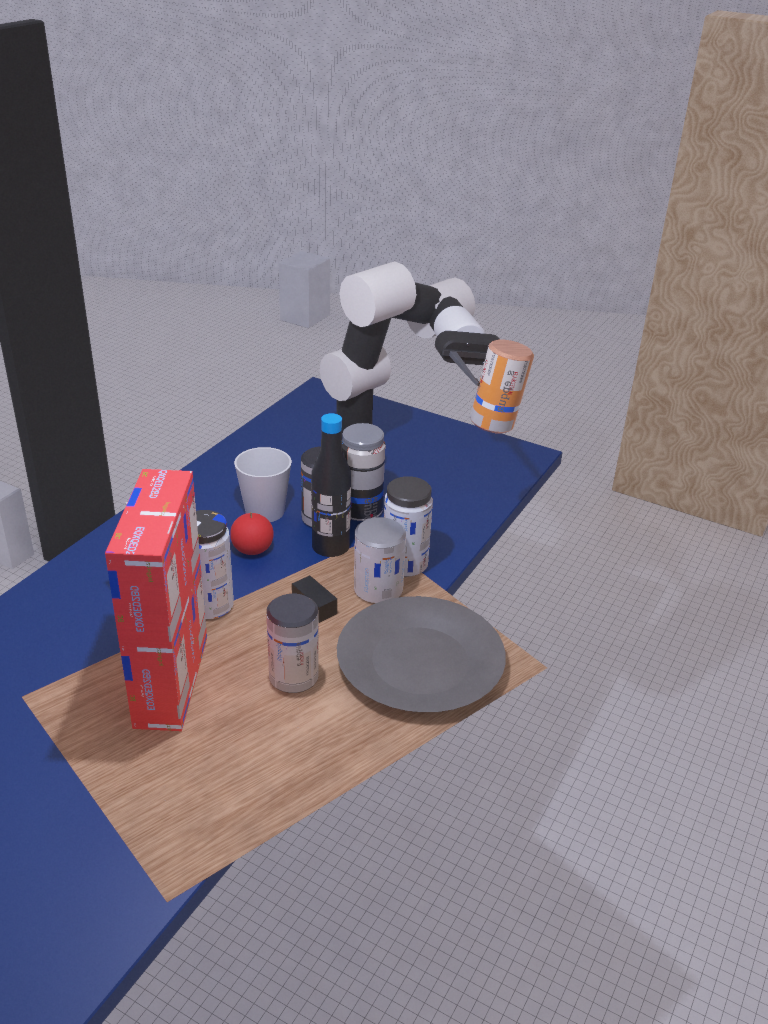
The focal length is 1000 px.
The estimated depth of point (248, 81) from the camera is 4.1 m.
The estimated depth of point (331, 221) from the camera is 4.4 m.
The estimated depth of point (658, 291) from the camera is 2.9 m.
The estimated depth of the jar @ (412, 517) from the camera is 1.5 m.
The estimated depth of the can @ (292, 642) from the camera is 1.3 m.
